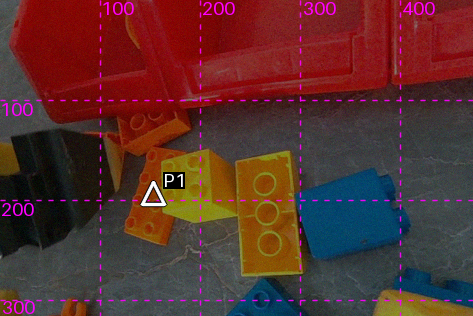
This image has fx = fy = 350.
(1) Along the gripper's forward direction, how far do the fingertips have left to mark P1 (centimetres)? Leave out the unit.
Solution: 14.2
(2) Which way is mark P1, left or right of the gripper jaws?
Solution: left
